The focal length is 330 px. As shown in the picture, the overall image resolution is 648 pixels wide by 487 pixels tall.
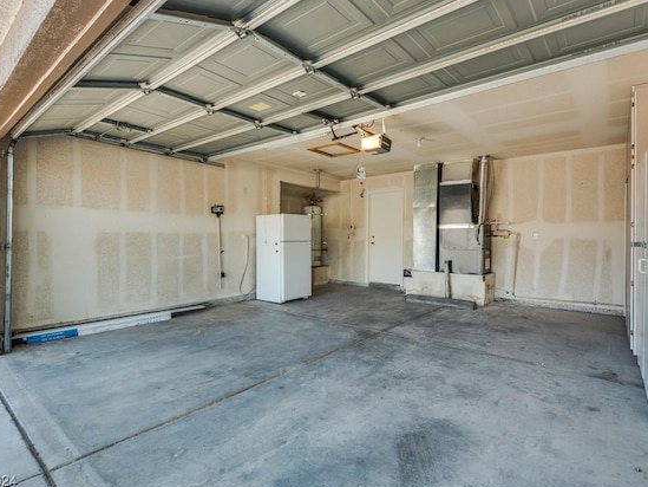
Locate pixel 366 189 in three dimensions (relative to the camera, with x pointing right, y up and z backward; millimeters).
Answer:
(1008, 1258, -7766)

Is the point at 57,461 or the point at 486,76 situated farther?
the point at 486,76

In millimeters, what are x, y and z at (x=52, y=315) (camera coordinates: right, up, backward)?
(-3227, -851, -4004)

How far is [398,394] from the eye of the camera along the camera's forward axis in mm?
2469

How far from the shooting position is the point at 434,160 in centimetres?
593

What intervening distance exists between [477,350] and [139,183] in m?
4.81

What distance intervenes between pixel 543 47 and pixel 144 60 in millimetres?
2799

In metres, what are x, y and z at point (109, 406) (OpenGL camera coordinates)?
(-1.50, -1.13, -2.34)

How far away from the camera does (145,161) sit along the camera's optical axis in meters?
4.80

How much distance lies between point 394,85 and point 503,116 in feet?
5.74

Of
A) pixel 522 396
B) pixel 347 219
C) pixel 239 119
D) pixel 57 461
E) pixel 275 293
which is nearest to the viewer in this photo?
pixel 57 461

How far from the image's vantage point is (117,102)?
3109 mm

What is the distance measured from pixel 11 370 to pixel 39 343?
84cm

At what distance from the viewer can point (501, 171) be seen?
19.5ft

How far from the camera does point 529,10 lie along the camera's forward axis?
1.91 metres

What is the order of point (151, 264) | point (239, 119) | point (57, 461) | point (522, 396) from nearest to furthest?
point (57, 461) → point (522, 396) → point (239, 119) → point (151, 264)

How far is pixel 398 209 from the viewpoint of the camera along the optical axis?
7312 mm

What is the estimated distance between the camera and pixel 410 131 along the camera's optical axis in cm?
434

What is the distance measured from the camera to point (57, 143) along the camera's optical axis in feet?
13.1

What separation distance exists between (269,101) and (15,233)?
3.20 m

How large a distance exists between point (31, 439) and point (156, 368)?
3.51 ft

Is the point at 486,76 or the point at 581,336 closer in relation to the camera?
the point at 486,76

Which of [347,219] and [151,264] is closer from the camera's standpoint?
[151,264]
